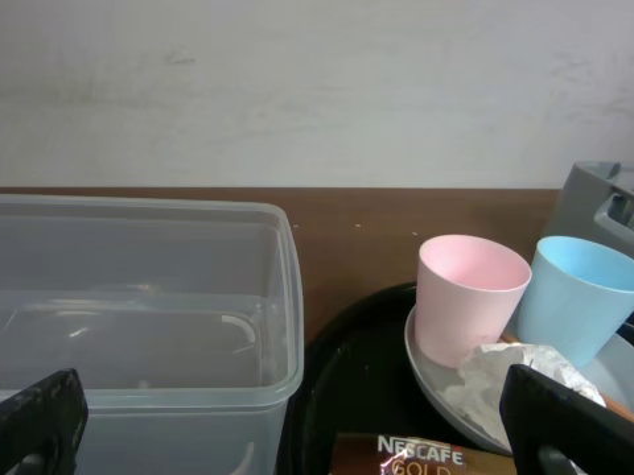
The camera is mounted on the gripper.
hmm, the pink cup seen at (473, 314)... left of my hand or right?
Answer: Going by the photo, right.
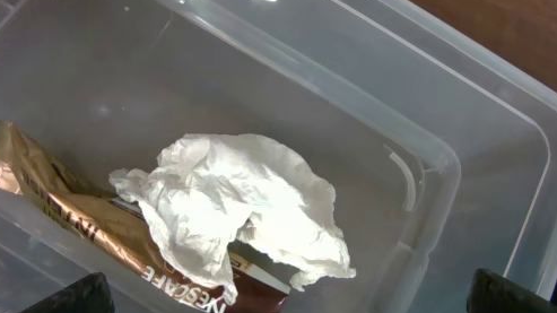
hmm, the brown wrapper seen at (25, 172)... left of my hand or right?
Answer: Going by the photo, left.
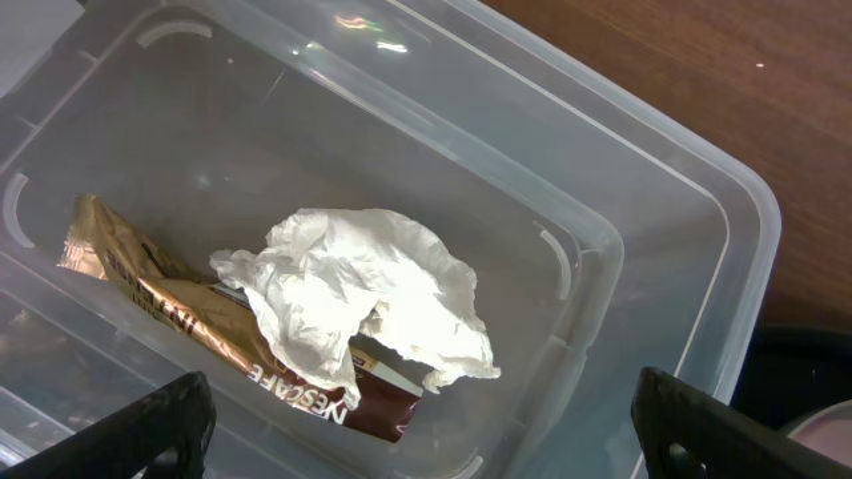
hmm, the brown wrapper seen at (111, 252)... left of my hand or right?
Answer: Going by the photo, left.
